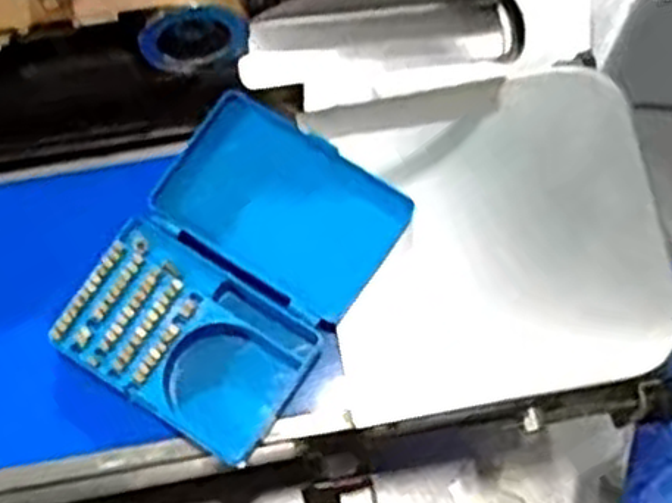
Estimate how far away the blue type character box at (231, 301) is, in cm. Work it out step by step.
Opposite edges: (324, 140), (142, 407)
Physical span ≈ 14.4 cm
Span in the image = sqrt((324 - 142)^2 + (407 - 140)^2) = 323 px
Focal length ≈ 960 px
Distance from the camera = focal length * physical span / span in the image = 960 * 14.4 / 323 = 42.8 cm
